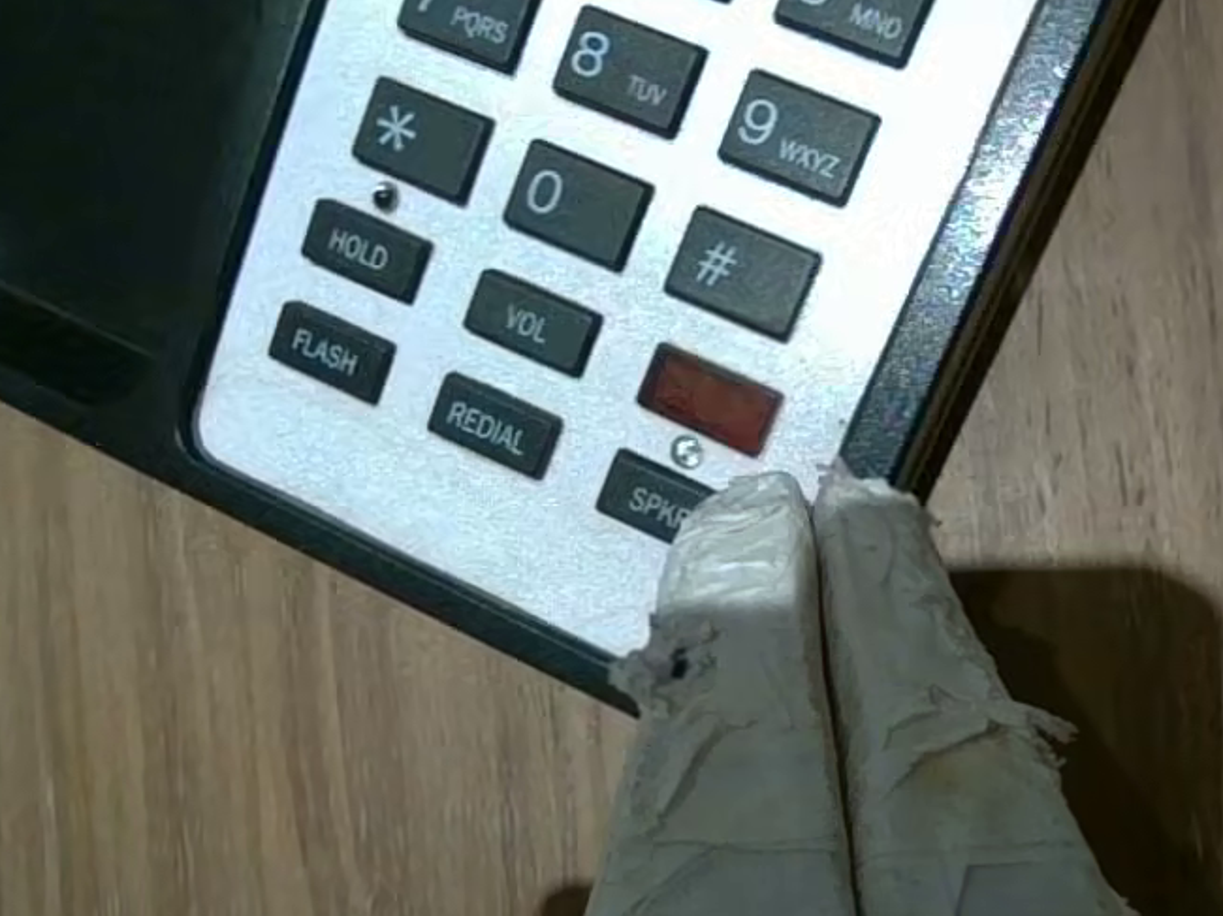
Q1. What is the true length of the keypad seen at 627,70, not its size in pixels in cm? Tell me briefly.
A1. Tip to tip, the keypad seen at 627,70 measures about 1.5 cm.

